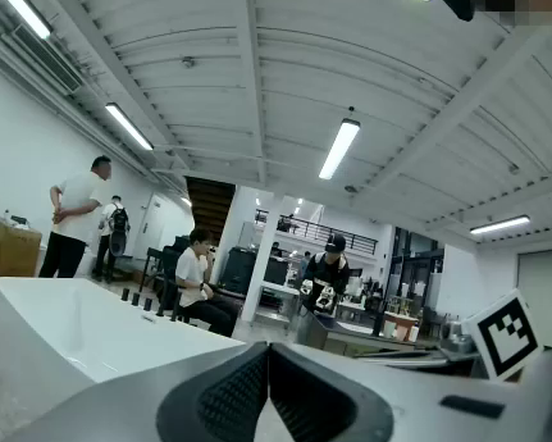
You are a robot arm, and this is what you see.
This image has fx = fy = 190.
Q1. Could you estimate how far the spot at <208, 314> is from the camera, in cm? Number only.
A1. 165.9

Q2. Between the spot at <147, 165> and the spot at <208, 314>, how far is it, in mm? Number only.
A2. 4418

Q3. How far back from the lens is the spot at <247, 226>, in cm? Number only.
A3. 520.1

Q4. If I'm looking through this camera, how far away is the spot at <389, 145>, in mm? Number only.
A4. 2355

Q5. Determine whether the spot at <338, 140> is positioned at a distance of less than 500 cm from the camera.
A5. yep

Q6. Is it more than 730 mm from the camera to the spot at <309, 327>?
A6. yep

